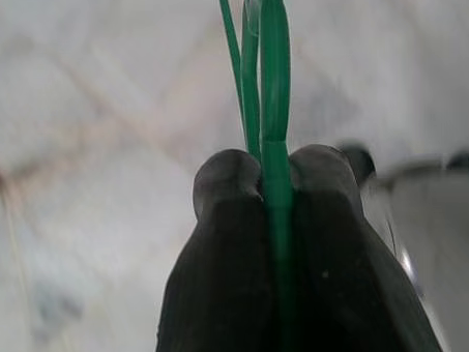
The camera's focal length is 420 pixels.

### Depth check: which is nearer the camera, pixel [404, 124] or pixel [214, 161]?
pixel [214, 161]

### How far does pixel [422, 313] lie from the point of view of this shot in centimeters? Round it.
7

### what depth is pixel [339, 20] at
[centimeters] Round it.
59

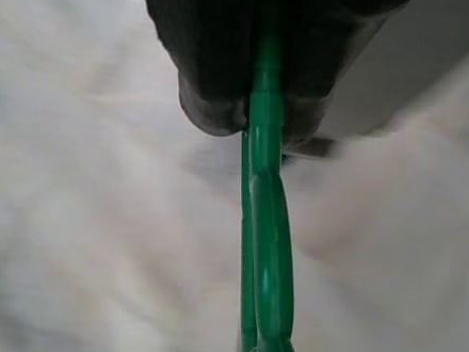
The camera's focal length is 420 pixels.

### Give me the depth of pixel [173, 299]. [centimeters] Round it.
60

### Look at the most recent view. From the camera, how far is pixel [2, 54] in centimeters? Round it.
79

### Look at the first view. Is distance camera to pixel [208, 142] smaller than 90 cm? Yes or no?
yes

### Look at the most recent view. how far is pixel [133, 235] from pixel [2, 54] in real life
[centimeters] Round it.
46

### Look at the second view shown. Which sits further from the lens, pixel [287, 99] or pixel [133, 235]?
pixel [133, 235]

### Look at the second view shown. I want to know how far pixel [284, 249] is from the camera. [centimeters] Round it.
7

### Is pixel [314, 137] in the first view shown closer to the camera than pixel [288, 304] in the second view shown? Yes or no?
no

